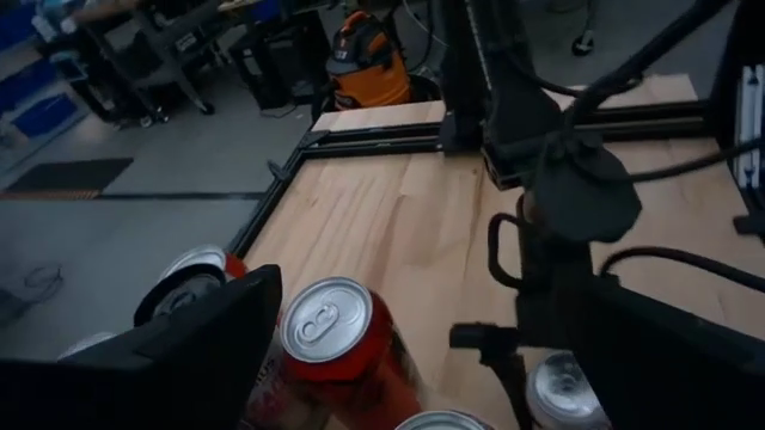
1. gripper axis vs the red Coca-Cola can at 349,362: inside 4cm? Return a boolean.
False
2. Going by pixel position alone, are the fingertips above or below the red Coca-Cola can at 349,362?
Above
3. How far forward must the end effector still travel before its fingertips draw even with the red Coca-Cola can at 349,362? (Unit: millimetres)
63mm
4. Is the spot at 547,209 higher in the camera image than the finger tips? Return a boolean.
True
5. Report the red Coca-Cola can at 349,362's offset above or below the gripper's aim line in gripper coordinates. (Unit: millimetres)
81mm down
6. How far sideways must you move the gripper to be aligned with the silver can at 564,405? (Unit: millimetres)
121mm to the right
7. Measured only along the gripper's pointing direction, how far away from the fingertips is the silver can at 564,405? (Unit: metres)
0.120m
